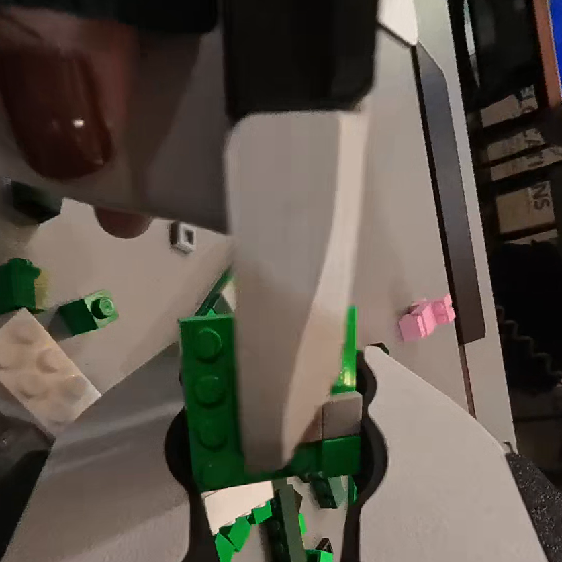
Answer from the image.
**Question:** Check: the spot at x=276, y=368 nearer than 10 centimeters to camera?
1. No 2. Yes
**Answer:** 2.

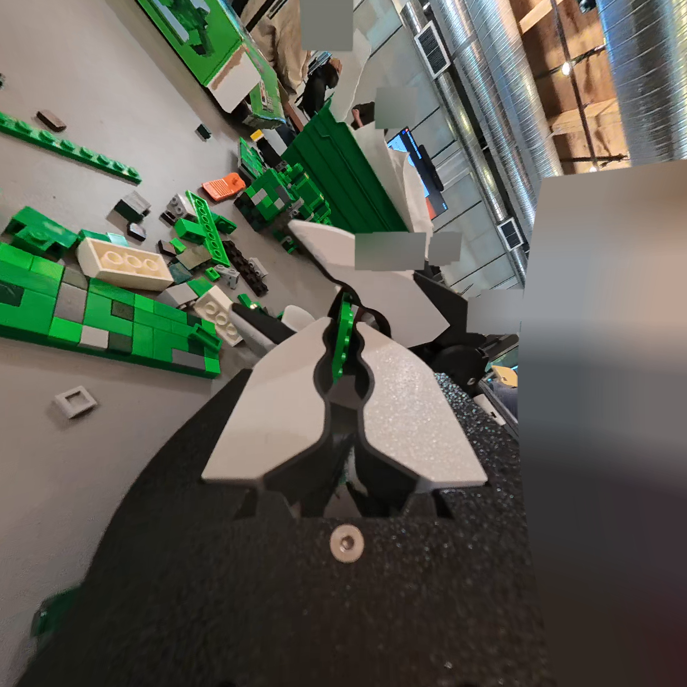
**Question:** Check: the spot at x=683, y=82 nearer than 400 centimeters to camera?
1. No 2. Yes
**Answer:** 2.

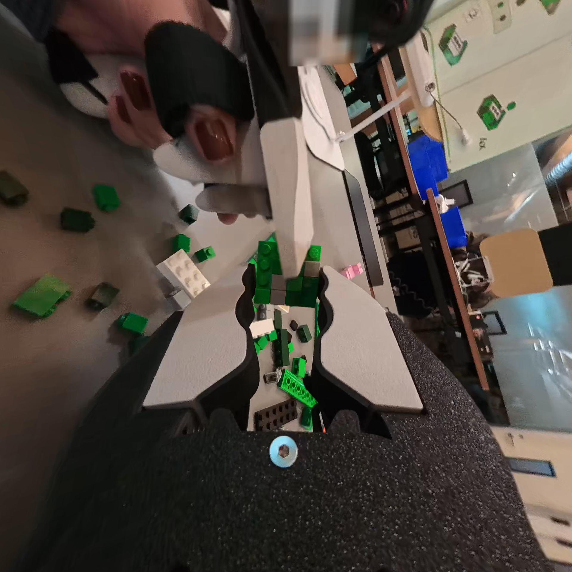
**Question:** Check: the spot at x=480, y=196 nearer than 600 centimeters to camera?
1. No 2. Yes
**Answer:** 2.

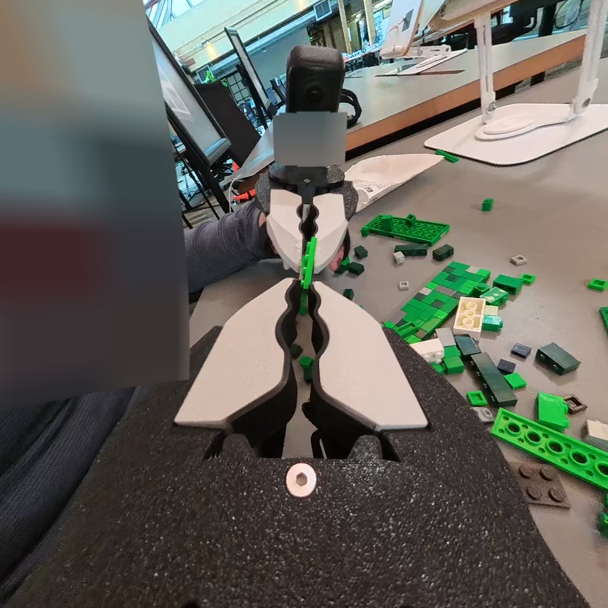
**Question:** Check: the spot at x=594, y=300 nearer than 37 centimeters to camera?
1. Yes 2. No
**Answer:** 1.

